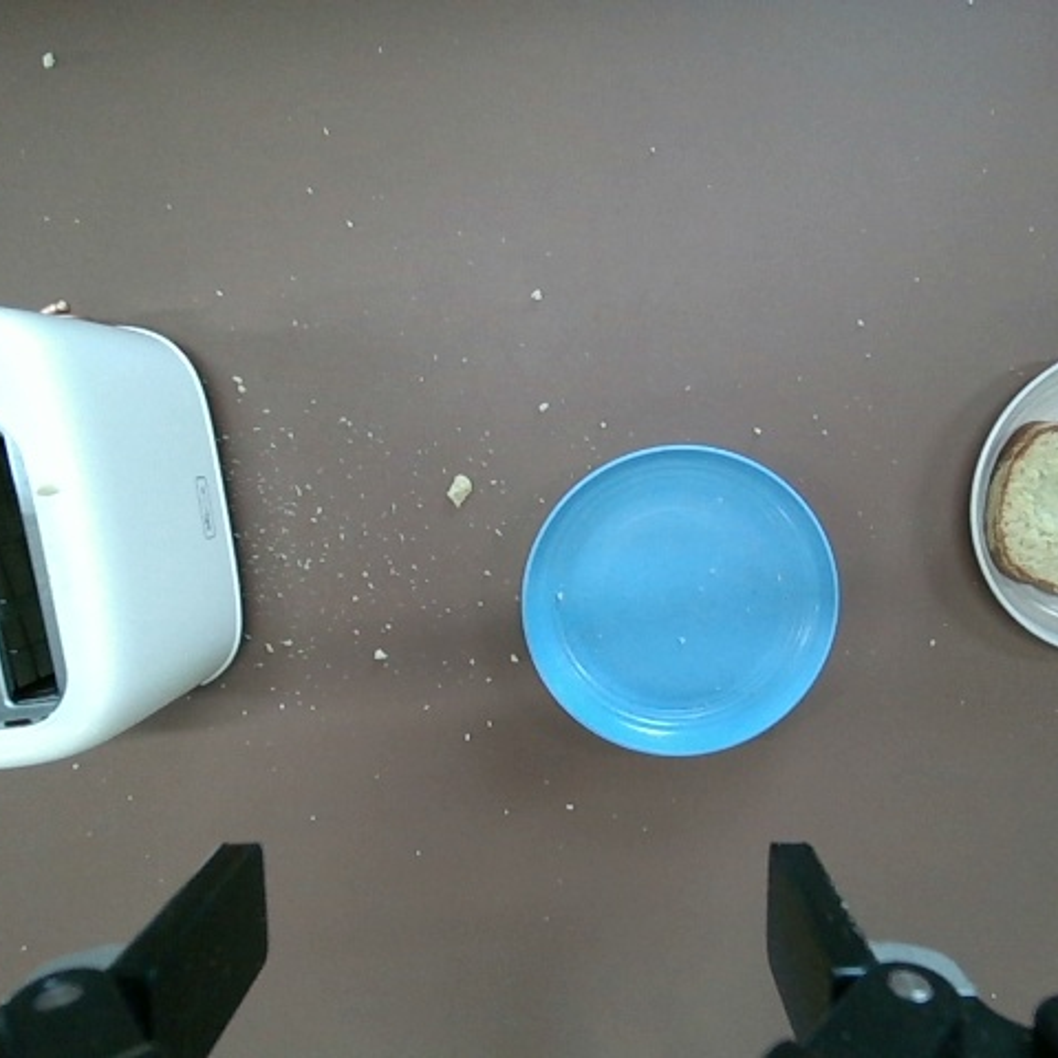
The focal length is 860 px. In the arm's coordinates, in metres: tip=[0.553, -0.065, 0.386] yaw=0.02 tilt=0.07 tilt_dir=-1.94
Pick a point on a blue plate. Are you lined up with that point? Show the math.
Blue plate: at (682, 589)
Going straight down, the gripper lands at: (574, 544)
Error right in the image ≈ 0.068 m
Error up in the image ≈ -0.031 m
Image right, in the arm's axes = (cos(yaw), sin(yaw)) = (cos(0.02), sin(0.02)) = (1.000, 0.020)
Image up, in the arm's axes = (-sin(yaw), cos(yaw)) = (-0.020, 1.000)
Move = error right × image right + error up × image up = 0.068 × (1.000, 0.020) + (-0.031) × (-0.020, 1.000) = (0.069, -0.030) m
Target = tip + move = (0.553, -0.065) + (0.069, -0.030) = (0.622, -0.095) m
Distance to move = √(0.069² + (-0.030)²) = 0.075 m
Lined up (within 0.02 m)? 0.075 ≥ 0.02, so no
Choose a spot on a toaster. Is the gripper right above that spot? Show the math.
Toaster: at (54, 435)
Going straight down, the gripper lands at: (574, 544)
Error right in the image ≈ -0.233 m
Error up in the image ≈ 0.079 m
Image right, in the arm's axes = (cos(yaw), sin(yaw)) = (cos(0.02), sin(0.02)) = (1.000, 0.020)
Image up, in the arm's axes = (-sin(yaw), cos(yaw)) = (-0.020, 1.000)
Move = error right × image right + error up × image up = -0.233 × (1.000, 0.020) + 0.079 × (-0.020, 1.000) = (-0.235, 0.074) m
Target = tip + move = (0.553, -0.065) + (-0.235, 0.074) = (0.318, 0.009) m
Distance to move = √((-0.235)² + 0.074²) = 0.246 m
Lined up (within 0.02 m)? 0.246 ≥ 0.02, so no
